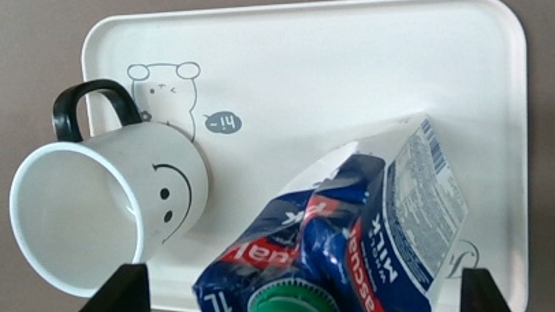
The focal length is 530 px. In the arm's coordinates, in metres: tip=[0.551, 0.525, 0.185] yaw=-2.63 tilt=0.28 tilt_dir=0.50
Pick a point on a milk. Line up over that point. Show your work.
Milk: at (349, 278)
Where the gripper would land: (310, 281)
Offset right in the image ≈ 0.013 m
Offset up in the image ≈ 0.004 m
Image right, in the arm's axes = (cos(yaw), sin(yaw)) = (cos(-2.63), sin(-2.63)) = (-0.872, -0.490)
Image up, in the arm's axes = (-sin(yaw), cos(yaw)) = (0.490, -0.872)
Move = offset right × image right + offset up × image up = 0.013 × (-0.872, -0.490) + 0.004 × (0.490, -0.872) = (-0.009, -0.010) m
New position = tip + move = (0.551, 0.525) + (-0.009, -0.010) = (0.542, 0.515) m
Length of the move = √((-0.009)² + (-0.010)²) = 0.013 m
Lined up before the move (within 0.02 m)? 0.013 < 0.02, so yes
